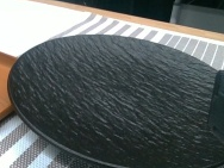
**Question:** The surface at (179, 19) closer than the plate at (118, 94)? True or false?
**Answer:** false

**Question:** Determine the distance from the surface at (65, 136) to the plate at (118, 94). (in inches)
**Answer:** 3.4 inches

**Question:** Roughly how far is the surface at (87, 69) from the surface at (179, 19) in the actual scene? (in inches)
**Answer:** 61.7 inches

